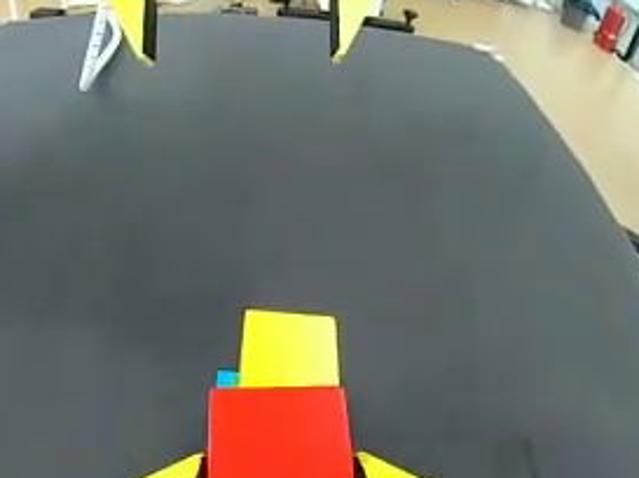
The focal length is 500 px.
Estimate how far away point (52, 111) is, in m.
0.370
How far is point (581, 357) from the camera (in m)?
0.282
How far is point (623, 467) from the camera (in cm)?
23.3
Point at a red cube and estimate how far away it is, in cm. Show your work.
Location: (279, 439)
Edge pixels: (209, 453), (352, 453)
Size in pixels = 352 - 209 = 143 px
Physical size ≈ 2.9 cm
Depth = focal length · physical size / size in pixels = 500 · 2.9 / 143 = 10.1 cm
